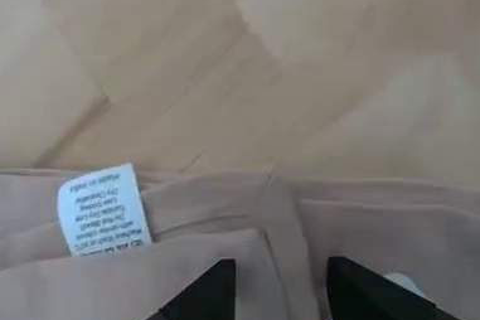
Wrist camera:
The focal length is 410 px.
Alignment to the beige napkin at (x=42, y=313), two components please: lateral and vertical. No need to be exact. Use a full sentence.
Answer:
The lateral and vertical move bringing the gripper in line with the beige napkin at (x=42, y=313) is 3 inches left and 1 inch down.
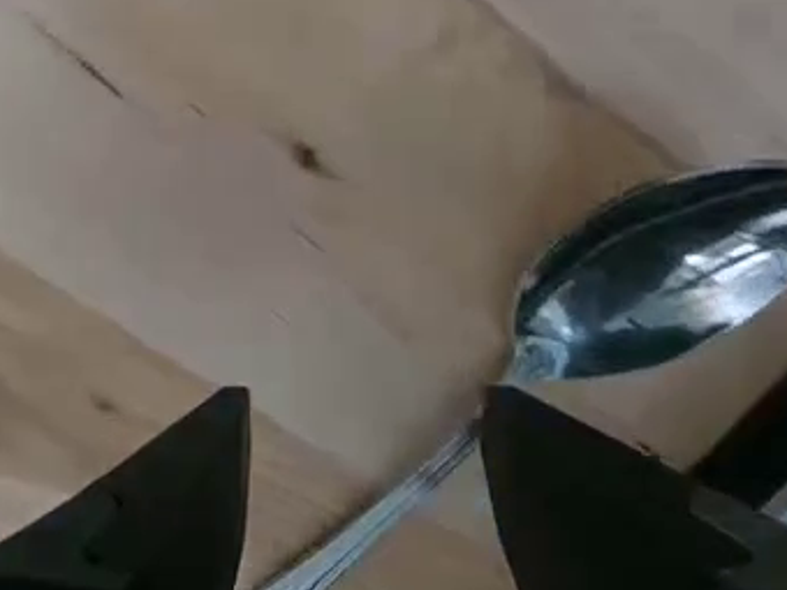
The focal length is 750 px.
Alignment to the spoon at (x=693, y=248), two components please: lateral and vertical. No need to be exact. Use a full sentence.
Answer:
The lateral and vertical move bringing the gripper in line with the spoon at (x=693, y=248) is 2 inches right and 1 inch up.
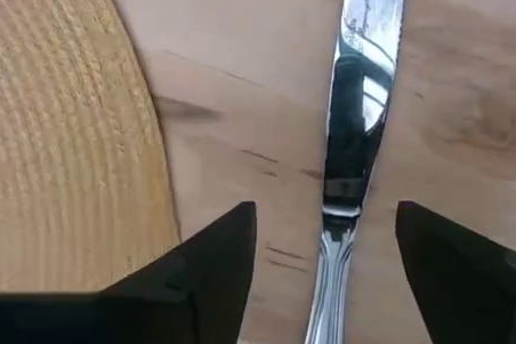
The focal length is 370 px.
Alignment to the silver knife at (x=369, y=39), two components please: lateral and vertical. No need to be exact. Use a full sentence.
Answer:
The lateral and vertical move bringing the gripper in line with the silver knife at (x=369, y=39) is 1 inch right and 2 inches up.
